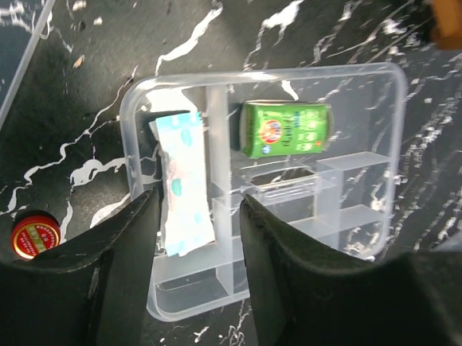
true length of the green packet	6 cm
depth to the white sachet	20 cm
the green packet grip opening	3 cm
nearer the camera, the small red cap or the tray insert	the small red cap
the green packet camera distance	20 cm
